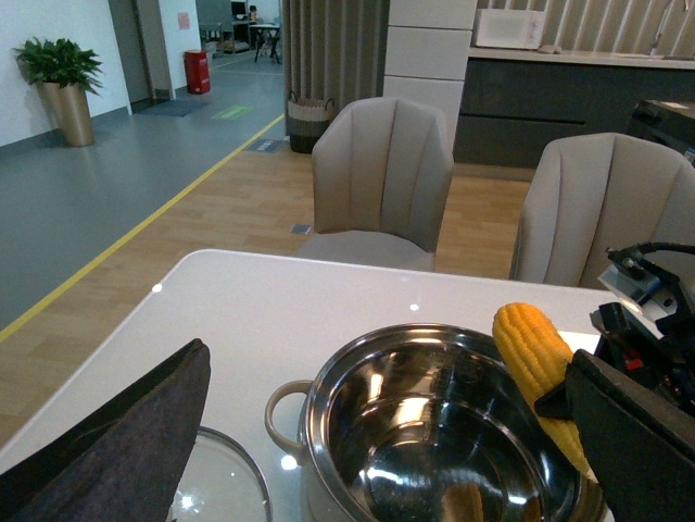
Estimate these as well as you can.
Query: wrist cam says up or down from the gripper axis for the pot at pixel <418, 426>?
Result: down
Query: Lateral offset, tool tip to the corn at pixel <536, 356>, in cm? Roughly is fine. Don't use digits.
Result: right: thirteen centimetres
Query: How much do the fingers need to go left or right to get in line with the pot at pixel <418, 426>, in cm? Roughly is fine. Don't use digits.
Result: right: seven centimetres
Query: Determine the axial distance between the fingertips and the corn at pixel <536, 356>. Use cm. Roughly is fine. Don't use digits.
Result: sixteen centimetres
